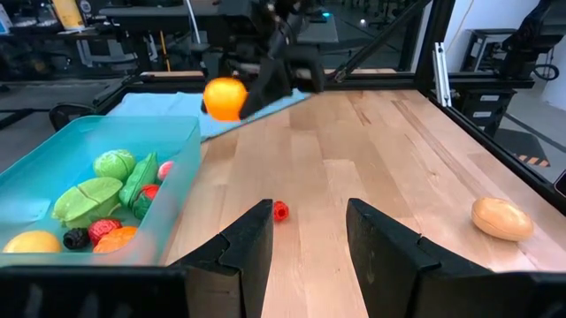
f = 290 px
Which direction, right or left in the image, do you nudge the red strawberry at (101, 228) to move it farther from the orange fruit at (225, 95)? left
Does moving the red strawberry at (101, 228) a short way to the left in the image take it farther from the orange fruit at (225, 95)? yes
